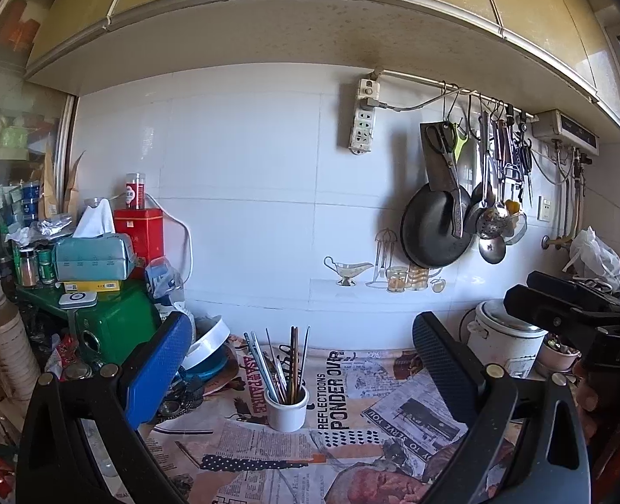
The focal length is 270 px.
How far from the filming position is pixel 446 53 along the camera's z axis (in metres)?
0.42

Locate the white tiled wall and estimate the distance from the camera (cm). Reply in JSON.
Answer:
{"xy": [259, 202], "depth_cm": 66.6}

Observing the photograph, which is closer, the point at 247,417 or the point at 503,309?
the point at 247,417

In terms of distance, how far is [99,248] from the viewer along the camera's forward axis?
0.47 metres

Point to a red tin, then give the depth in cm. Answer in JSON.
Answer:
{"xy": [139, 232], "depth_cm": 58.7}

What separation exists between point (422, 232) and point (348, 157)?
0.872 feet

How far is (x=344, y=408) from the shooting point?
0.57 metres

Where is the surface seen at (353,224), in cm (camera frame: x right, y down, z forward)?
(11.3, -7.1, 68.2)

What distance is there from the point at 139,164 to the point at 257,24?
51.1 cm

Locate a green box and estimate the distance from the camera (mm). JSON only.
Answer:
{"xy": [124, 327], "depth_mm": 462}

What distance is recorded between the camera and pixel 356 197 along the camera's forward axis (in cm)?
66.6

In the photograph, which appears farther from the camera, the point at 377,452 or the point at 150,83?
the point at 150,83

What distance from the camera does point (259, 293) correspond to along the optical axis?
720 millimetres

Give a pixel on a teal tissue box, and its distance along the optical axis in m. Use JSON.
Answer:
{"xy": [94, 258], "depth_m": 0.464}

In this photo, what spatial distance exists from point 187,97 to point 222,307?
2.007 feet

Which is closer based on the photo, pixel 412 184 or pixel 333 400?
pixel 333 400

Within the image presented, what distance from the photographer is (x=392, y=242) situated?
2.274 feet

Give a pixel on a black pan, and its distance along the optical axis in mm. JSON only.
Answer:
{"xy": [433, 232], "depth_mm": 611}

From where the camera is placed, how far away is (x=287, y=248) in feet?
2.27

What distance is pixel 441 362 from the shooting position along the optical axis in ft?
0.29

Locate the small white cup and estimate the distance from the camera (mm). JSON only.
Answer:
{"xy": [287, 409], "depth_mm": 457}

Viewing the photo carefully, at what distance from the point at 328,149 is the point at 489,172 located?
0.44 metres

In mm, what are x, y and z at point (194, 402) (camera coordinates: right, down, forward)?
(-260, 350, 499)
